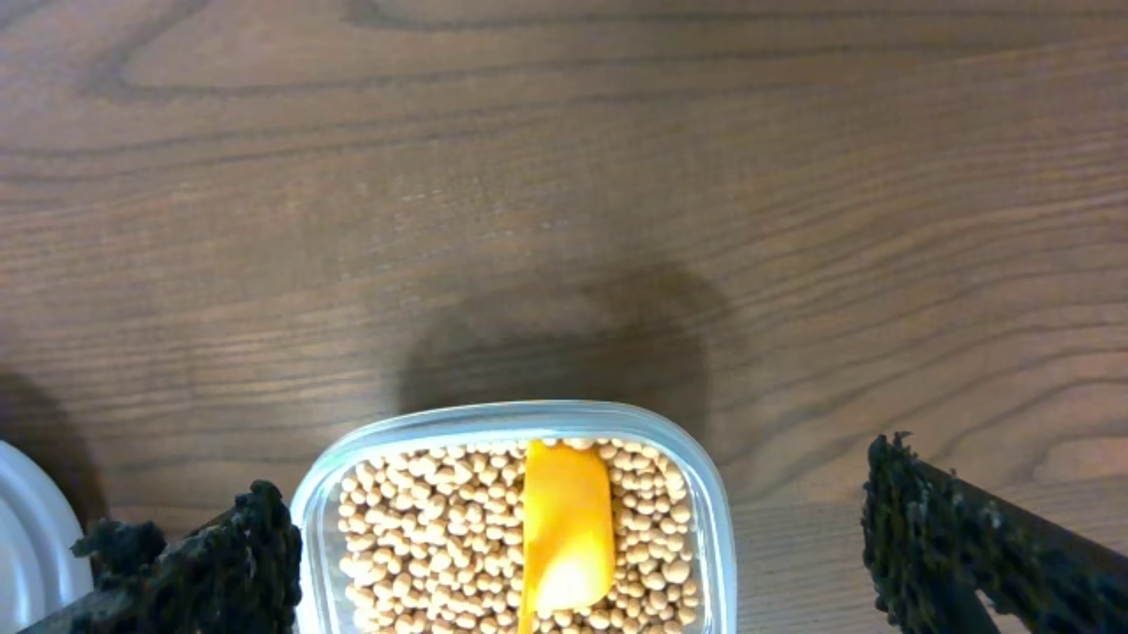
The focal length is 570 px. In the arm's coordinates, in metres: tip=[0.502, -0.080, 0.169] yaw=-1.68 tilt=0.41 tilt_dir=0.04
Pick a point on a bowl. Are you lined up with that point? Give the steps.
Bowl: pixel (541, 420)
Going straight down, the gripper lands at: (580, 403)
Gap right in the picture ~ -0.014 m
Gap up in the picture ~ -0.007 m
Picture right, in the arm's axes = (cos(yaw), sin(yaw)) = (cos(-1.68), sin(-1.68)) = (-0.109, -0.994)
Picture up, in the arm's axes = (-sin(yaw), cos(yaw)) = (0.994, -0.109)
Move = gap right * picture right + gap up * picture up = -0.014 * (-0.109, -0.994) + (-0.007) * (0.994, -0.109) = (-0.005, 0.015) m
New position = tip + move = (0.502, -0.080) + (-0.005, 0.015) = (0.497, -0.065) m
Length of the move = sqrt((-0.005)**2 + 0.015**2) = 0.016 m
Lined up (within 0.02 m)? 0.016 < 0.02, so yes
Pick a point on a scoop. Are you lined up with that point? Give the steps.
Scoop: pixel (570, 530)
Going straight down, the gripper lands at: (580, 403)
Gap right in the picture ~ -0.003 m
Gap up in the picture ~ -0.046 m
Picture right, in the arm's axes = (cos(yaw), sin(yaw)) = (cos(-1.68), sin(-1.68)) = (-0.109, -0.994)
Picture up, in the arm's axes = (-sin(yaw), cos(yaw)) = (0.994, -0.109)
Move = gap right * picture right + gap up * picture up = -0.003 * (-0.109, -0.994) + (-0.046) * (0.994, -0.109) = (-0.045, 0.008) m
New position = tip + move = (0.502, -0.080) + (-0.045, 0.008) = (0.457, -0.072) m
Length of the move = sqrt((-0.045)**2 + 0.008**2) = 0.046 m
Lined up (within 0.02 m)? 0.046 >= 0.02, so no
